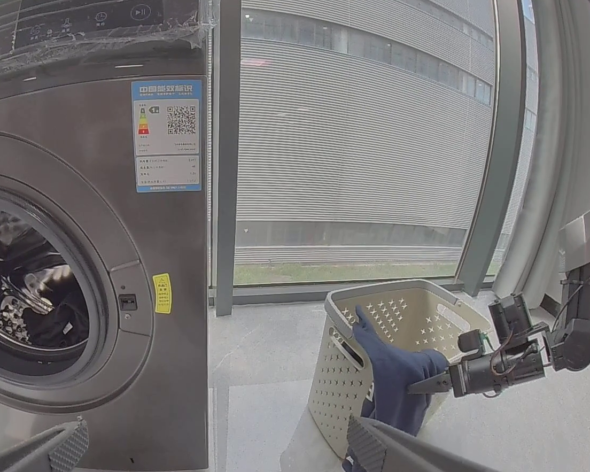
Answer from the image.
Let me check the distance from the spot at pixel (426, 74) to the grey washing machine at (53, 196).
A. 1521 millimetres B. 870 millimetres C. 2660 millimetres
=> A.
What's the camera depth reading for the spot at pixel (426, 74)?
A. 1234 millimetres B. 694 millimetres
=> A.
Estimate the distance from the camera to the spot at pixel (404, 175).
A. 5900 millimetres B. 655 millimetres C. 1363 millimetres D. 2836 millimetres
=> C.
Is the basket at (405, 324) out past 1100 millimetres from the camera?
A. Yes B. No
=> B.
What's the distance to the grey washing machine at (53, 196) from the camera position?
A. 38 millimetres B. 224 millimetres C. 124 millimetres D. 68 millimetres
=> B.
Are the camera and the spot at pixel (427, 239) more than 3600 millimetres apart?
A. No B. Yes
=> A.
